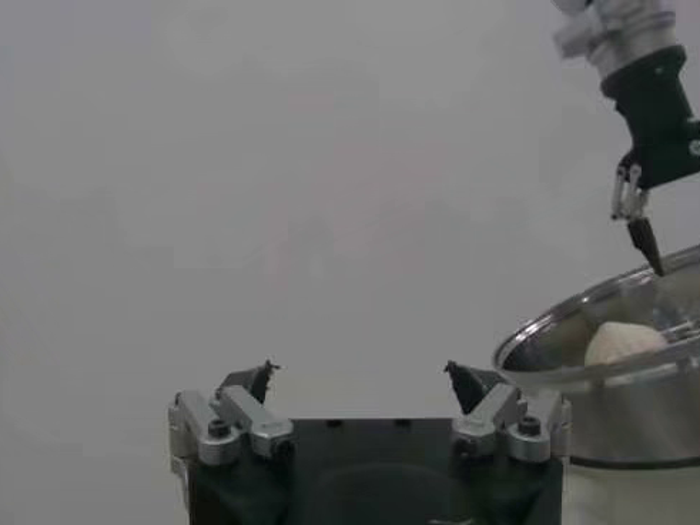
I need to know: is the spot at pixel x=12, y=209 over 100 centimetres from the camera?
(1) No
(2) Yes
1
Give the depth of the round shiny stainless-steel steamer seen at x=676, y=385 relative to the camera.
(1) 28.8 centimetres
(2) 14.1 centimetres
1
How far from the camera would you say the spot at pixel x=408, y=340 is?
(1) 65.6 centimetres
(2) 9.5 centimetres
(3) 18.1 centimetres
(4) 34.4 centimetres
1
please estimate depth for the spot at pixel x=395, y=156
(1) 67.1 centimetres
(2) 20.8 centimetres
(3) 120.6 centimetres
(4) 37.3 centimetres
1
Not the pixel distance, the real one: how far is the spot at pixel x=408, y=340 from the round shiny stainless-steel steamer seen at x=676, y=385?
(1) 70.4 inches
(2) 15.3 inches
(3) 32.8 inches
2
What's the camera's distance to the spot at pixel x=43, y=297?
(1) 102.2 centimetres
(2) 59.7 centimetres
2
